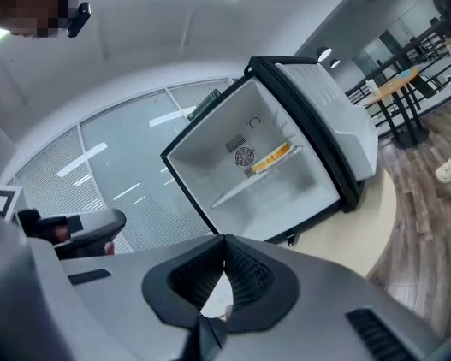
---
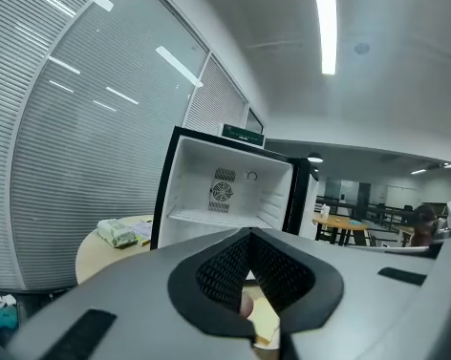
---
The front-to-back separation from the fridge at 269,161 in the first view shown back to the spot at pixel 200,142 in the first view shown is 3.9 inches.
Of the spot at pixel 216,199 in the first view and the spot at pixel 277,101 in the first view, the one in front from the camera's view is the spot at pixel 277,101 in the first view.
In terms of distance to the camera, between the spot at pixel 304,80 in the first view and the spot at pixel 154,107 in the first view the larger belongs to the spot at pixel 154,107 in the first view.
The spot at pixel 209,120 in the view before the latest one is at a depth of 14.7 inches.
